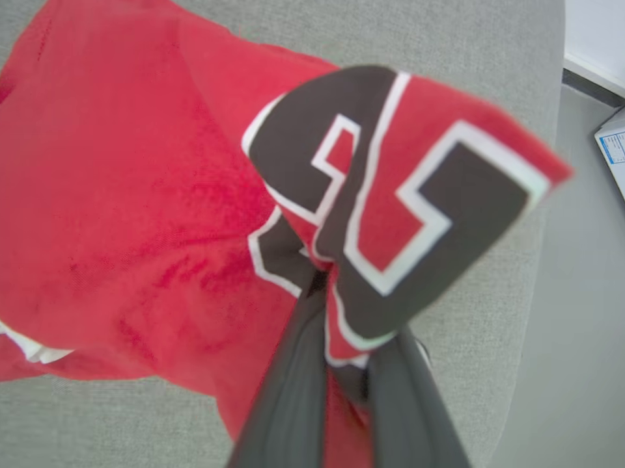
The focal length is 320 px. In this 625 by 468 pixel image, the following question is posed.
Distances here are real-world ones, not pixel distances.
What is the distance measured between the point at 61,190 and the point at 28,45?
0.064 metres

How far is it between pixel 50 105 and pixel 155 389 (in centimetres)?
13.8

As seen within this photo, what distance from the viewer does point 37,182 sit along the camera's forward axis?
0.129 meters

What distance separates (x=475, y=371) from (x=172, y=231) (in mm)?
207

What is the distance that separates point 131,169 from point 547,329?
80.7 cm

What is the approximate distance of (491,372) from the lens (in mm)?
212

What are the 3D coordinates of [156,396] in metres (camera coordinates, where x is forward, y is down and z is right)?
(0.169, 0.084, -0.080)

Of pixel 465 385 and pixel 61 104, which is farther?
pixel 465 385

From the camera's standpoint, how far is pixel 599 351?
2.235 ft

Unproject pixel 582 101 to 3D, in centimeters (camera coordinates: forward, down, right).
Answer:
(65.7, -30.5, 61.4)

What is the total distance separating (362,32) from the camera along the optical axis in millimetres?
180

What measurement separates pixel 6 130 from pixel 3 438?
0.481ft

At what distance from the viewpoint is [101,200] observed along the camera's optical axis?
128 mm

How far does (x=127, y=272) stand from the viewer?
0.126m

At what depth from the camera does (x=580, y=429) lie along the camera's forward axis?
0.680m

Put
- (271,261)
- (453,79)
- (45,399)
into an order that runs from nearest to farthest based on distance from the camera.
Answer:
(271,261), (45,399), (453,79)

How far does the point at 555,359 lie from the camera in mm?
654

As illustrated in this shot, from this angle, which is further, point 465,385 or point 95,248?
point 465,385

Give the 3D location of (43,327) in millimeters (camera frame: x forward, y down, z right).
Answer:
(133, 37, -107)

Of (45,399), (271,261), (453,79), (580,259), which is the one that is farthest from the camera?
(580,259)

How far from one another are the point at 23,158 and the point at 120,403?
4.80 inches

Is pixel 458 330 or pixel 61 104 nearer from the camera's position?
pixel 61 104

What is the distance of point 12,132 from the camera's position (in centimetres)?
13.0
